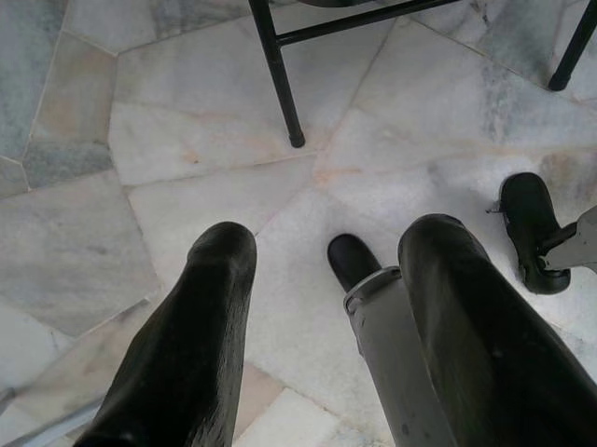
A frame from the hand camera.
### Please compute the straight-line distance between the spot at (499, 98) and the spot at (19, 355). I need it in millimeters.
roughly 953 millimeters

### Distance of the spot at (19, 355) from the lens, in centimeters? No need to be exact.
roughly 67 centimeters

